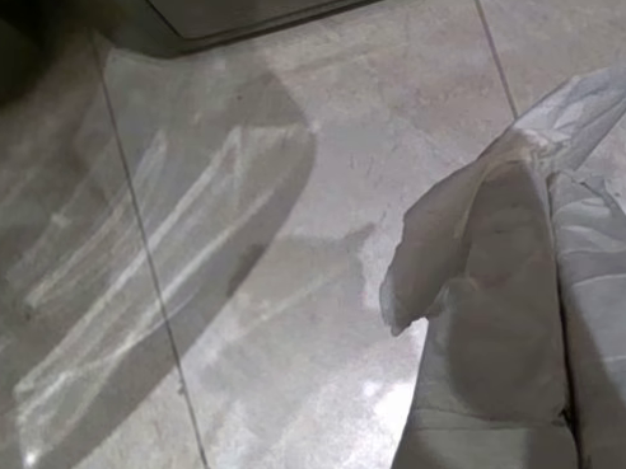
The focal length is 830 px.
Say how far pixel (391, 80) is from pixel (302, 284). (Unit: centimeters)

Roughly 18.4 centimeters.

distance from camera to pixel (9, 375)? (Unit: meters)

Roughly 0.702 meters.

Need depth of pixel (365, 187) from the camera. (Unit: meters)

Roughly 0.678 meters.

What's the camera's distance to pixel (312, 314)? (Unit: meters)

Roughly 0.670 meters.

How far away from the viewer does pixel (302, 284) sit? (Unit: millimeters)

Roughly 675 millimeters.

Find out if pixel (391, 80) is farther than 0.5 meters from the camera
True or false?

True.

